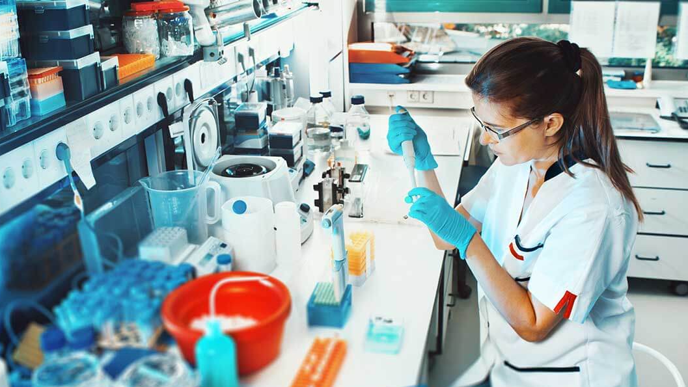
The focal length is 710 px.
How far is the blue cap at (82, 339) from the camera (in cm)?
140.5
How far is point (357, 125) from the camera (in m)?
3.338
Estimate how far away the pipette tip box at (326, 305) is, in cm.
177.7
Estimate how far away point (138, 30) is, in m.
2.555
